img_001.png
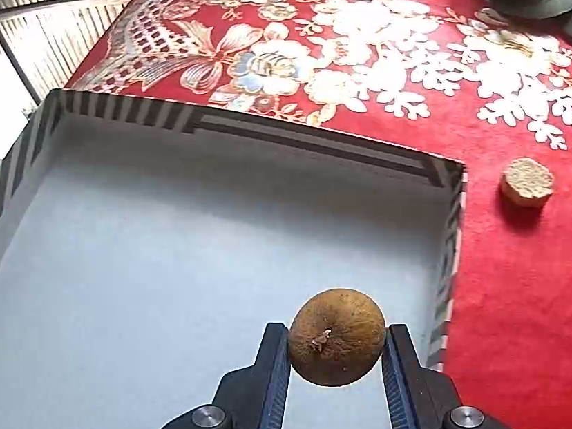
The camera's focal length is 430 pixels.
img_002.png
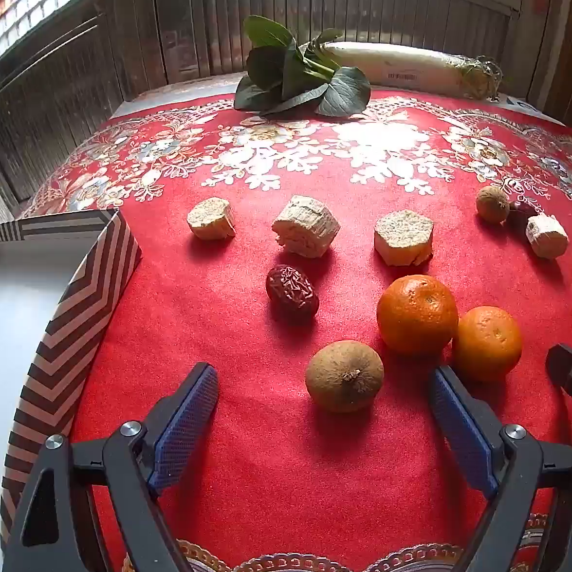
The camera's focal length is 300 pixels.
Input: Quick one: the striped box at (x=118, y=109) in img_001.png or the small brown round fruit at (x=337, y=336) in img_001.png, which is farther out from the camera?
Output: striped box
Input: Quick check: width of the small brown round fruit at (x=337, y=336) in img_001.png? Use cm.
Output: 2.6
